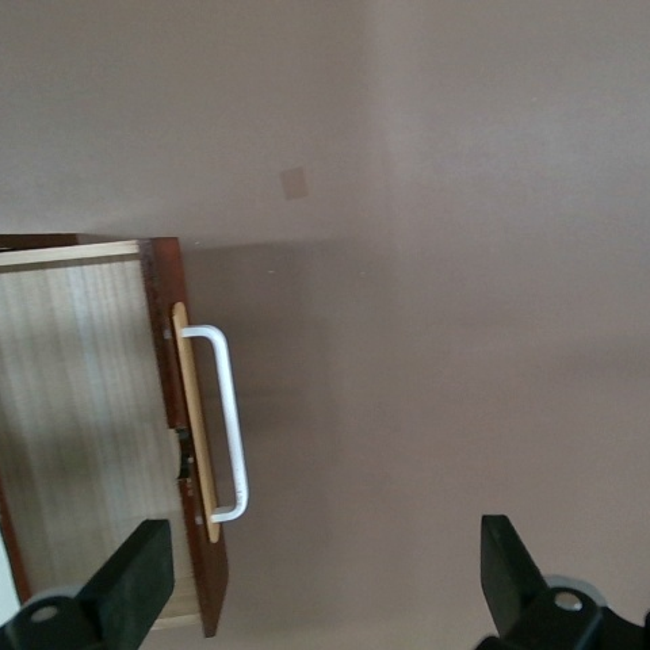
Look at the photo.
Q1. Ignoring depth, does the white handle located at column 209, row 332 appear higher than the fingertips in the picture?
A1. Yes.

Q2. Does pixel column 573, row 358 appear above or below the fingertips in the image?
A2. Above.

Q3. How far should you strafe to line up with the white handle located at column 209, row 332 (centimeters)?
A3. 10.8 centimeters to the left.

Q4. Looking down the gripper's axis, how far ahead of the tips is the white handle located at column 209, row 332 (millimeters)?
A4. 261 millimeters.

